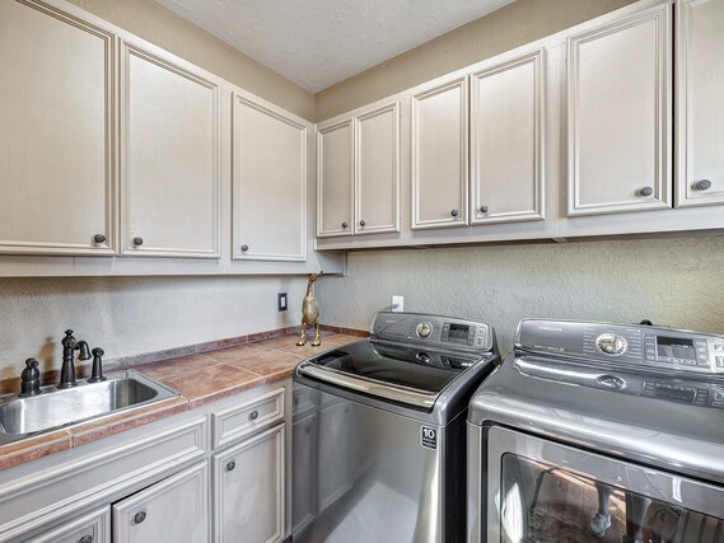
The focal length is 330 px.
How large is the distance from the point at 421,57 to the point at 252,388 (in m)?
2.05

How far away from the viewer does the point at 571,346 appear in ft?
4.32

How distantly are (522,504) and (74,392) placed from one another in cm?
167

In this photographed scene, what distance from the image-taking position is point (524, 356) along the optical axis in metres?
1.39

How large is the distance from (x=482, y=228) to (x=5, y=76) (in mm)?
1802

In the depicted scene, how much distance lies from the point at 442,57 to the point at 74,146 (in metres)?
1.85

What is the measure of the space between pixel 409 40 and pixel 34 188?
75.2 inches

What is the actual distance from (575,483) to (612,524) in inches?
4.5

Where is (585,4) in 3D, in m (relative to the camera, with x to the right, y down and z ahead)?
(1.01, -1.21, 1.51)

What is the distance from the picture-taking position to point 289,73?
2.19 metres

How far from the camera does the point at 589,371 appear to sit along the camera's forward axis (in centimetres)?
121

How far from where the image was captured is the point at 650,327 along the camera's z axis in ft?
4.04

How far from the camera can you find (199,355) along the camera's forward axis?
1.79 m

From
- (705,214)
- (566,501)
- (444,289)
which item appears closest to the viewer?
(566,501)

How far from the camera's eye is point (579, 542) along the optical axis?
3.03 ft

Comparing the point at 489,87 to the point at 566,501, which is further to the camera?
the point at 489,87

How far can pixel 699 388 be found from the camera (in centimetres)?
105

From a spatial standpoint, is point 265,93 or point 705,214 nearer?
point 705,214

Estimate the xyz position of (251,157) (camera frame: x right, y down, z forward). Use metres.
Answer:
(-0.59, -0.61, 1.75)

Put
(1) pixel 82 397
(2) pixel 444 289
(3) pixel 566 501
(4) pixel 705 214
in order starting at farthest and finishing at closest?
(2) pixel 444 289 > (1) pixel 82 397 > (4) pixel 705 214 > (3) pixel 566 501

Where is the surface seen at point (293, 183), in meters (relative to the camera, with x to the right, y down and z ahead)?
(-0.42, -0.53, 2.00)

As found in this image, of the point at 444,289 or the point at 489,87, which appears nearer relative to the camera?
the point at 489,87

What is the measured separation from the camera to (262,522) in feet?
4.76
